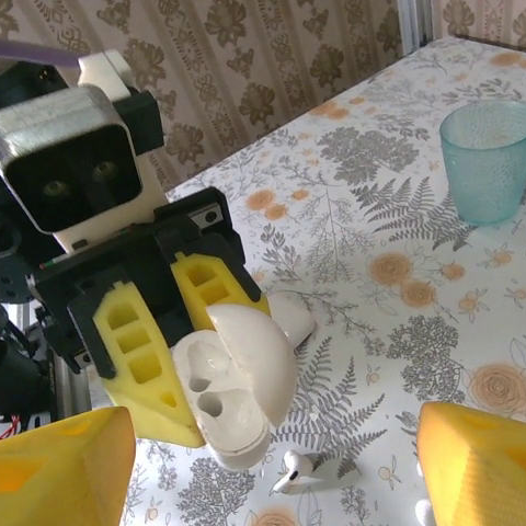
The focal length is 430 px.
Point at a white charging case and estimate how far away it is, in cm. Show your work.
Location: (237, 369)
Endpoints: (212, 306), (269, 444)
Span in the image = √((269 − 212)² + (444 − 306)²) = 149 px
Real span ≈ 4.8 cm
Depth = focal length × real span ÷ span in the image = 430 × 4.8 ÷ 149 = 13.9 cm
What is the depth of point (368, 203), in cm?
49.2
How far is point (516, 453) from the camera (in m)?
0.070
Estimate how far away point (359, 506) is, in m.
0.287
